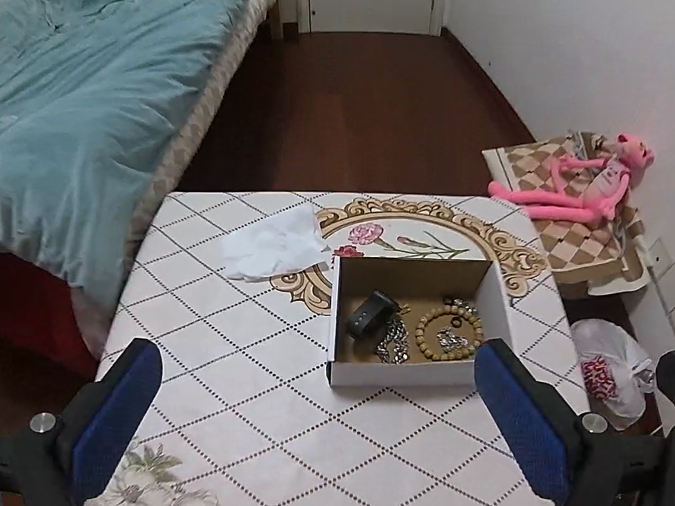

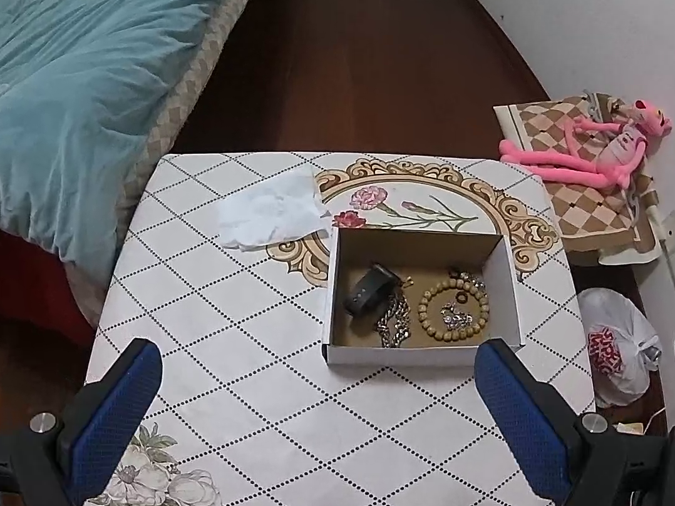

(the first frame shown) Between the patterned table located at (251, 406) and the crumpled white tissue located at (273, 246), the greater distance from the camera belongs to the crumpled white tissue.
